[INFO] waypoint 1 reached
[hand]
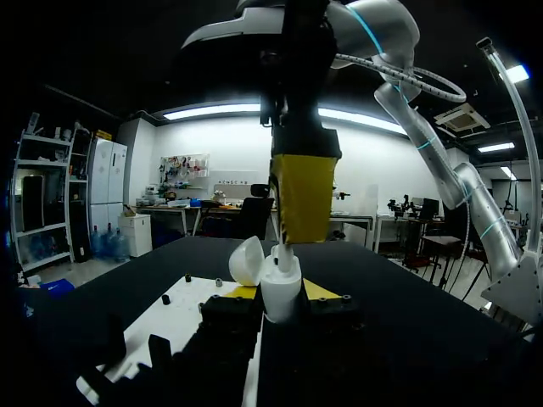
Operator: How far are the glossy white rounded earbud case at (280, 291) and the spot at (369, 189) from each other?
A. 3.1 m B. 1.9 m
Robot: A.
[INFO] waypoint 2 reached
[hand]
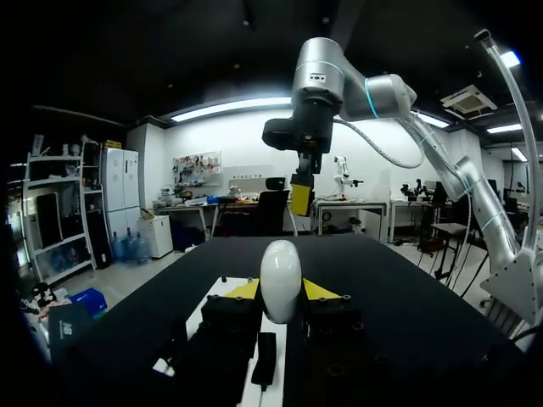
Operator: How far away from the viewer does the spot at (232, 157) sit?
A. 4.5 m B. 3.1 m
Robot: B.
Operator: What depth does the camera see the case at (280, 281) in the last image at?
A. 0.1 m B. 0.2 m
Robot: A.
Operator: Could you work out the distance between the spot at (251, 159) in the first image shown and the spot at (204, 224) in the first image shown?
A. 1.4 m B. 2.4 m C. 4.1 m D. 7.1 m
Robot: A.
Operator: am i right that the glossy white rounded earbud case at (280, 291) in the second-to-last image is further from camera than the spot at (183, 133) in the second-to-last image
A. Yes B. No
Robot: B.
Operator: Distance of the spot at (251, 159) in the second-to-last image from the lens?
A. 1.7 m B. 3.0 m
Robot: B.
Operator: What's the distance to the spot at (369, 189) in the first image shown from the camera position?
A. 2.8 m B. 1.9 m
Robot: A.
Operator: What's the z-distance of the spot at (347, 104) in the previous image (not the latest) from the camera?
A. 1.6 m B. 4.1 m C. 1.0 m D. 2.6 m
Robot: D.
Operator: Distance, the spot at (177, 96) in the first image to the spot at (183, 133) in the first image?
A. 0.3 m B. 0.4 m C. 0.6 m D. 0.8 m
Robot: D.
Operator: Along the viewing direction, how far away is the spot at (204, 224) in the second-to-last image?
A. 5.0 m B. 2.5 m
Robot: B.
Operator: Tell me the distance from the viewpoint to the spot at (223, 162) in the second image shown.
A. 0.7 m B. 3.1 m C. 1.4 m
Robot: B.
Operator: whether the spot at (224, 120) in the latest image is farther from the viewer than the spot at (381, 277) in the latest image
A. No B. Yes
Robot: B.
